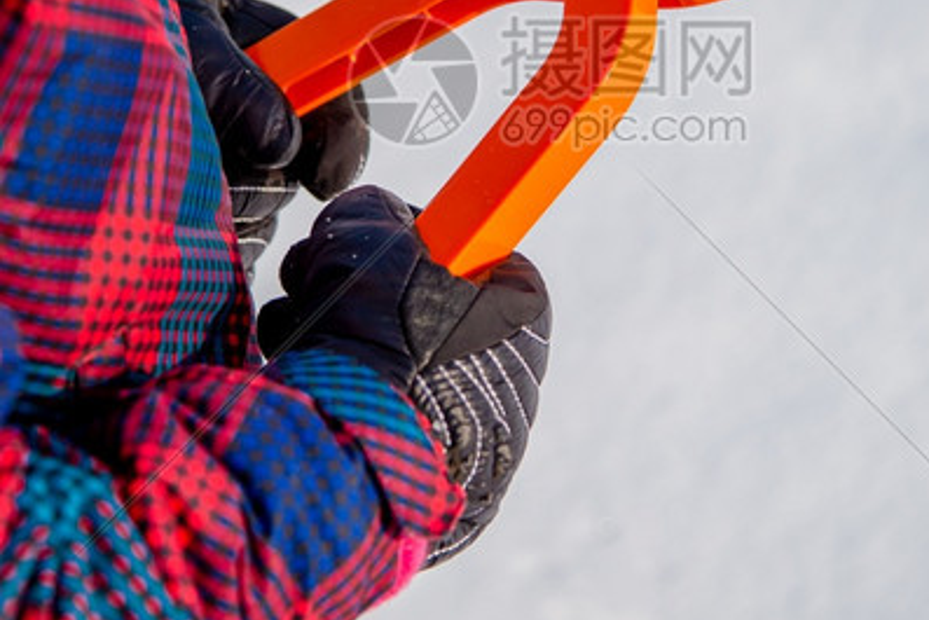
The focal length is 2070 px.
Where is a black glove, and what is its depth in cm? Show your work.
Position in the image: (422, 338)
Edges: (319, 216), (520, 459)
Apparent size = sqrt((520 - 319)^2 + (459 - 216)^2) = 315 px
True size ≈ 11.5 cm
Depth = focal length * true size / apparent size = 2070 * 11.5 / 315 = 75.6 cm
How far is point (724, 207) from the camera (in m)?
1.079
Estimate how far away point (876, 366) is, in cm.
104.9
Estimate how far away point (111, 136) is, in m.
0.676
